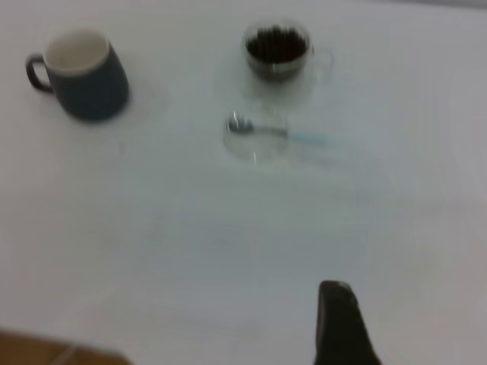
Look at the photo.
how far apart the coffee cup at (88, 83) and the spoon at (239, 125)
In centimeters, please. 19.0 cm
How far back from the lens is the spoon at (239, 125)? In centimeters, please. 60.0 cm
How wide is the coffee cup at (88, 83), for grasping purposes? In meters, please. 0.092 m
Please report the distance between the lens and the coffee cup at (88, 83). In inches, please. 21.8 in
